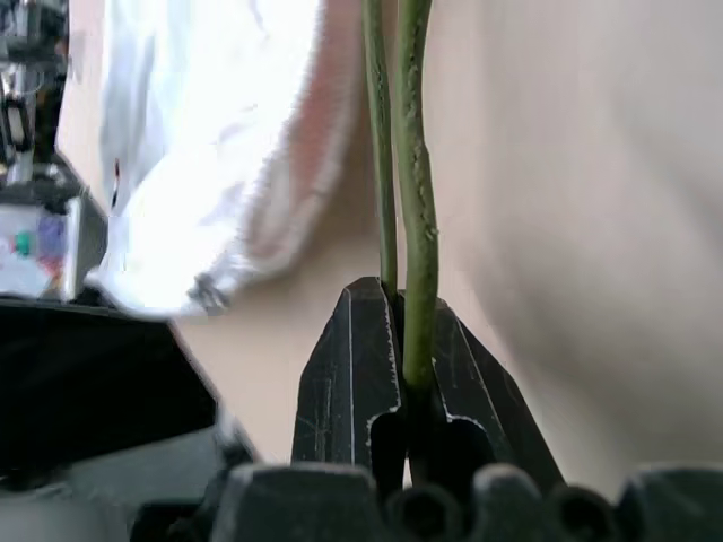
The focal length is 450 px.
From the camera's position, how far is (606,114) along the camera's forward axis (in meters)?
0.09

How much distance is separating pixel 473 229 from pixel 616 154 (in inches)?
1.44

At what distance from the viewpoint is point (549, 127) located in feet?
0.33

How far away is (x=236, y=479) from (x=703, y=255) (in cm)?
8.6

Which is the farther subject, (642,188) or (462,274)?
(462,274)

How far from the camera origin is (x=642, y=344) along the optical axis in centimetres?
8.8

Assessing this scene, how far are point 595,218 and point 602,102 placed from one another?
0.078 feet

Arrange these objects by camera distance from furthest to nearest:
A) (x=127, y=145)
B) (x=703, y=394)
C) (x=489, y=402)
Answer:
(x=127, y=145) > (x=703, y=394) > (x=489, y=402)

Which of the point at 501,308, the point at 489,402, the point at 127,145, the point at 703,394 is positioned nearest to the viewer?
the point at 489,402

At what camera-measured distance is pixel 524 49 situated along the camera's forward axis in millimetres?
103

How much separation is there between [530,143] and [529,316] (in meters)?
0.04

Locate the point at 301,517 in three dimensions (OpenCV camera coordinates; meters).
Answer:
(-0.005, 0.025, 0.045)

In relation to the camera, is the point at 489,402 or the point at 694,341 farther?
the point at 694,341

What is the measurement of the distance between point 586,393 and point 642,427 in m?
0.01

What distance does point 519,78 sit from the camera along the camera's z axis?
105 mm

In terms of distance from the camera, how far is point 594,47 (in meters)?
0.09

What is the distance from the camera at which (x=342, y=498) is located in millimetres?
47

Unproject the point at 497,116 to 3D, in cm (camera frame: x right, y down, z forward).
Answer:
(3.5, -3.7, 10.9)

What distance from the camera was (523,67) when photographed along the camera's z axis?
0.340 feet

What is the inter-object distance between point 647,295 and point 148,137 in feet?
0.88

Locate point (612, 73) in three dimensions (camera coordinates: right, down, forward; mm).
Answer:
(52, -39, 90)

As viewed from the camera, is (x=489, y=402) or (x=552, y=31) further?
(x=552, y=31)

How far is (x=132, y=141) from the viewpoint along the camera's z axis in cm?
28.7
